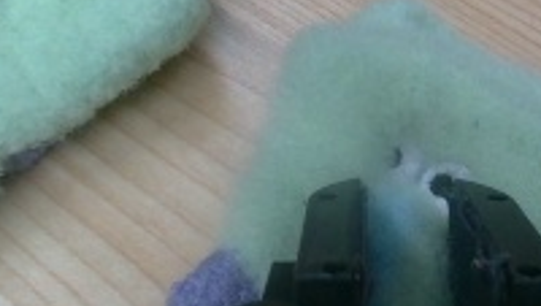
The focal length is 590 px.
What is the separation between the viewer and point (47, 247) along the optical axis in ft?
0.418

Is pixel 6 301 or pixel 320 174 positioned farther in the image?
pixel 6 301

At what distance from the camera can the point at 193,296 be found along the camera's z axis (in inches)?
3.90

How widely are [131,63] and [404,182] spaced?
6.2cm

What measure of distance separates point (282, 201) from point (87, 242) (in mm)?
49

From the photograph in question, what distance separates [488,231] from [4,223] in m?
0.102

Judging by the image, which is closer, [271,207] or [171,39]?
[271,207]

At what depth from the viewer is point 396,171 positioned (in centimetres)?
9.4

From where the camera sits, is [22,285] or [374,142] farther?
[22,285]

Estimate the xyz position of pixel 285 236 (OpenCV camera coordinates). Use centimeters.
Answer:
(0.3, 1.4, 9.9)

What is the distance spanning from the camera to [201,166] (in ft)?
0.436

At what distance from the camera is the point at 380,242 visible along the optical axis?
0.092 m

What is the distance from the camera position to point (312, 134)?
9.9 cm

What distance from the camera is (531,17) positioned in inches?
5.70

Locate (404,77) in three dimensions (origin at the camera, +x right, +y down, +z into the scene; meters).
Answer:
(0.022, -0.012, 0.095)

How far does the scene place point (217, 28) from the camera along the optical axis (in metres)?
0.149

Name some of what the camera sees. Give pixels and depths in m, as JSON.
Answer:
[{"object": "green mitten", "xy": [426, 125], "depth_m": 0.093}]
